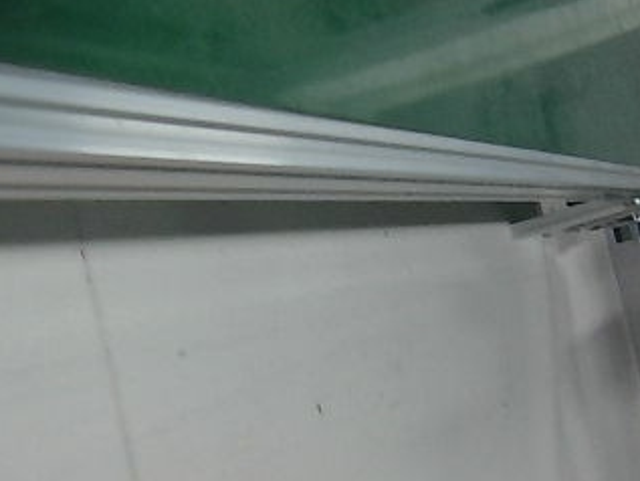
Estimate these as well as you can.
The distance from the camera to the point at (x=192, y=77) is 28.0 cm.
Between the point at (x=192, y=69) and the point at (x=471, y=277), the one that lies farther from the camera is the point at (x=471, y=277).
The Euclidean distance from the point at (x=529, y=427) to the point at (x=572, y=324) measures 27.7 cm.
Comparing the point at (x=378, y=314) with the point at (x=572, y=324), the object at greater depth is the point at (x=572, y=324).
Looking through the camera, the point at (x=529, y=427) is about 107.3 cm away.
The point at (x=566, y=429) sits 118.1 cm from the camera.
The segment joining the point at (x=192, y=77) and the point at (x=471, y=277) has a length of 76.9 cm.
